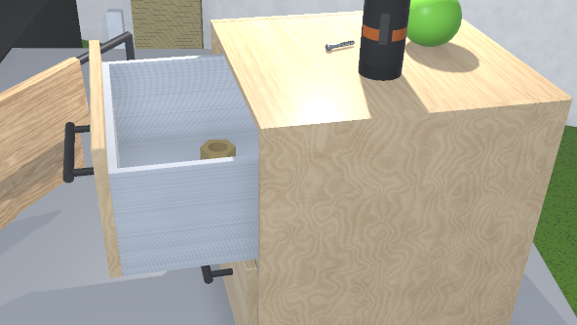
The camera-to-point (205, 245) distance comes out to 26.3 inches.
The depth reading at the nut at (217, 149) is 33.9 inches.
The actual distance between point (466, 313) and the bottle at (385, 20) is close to 14.1 inches.
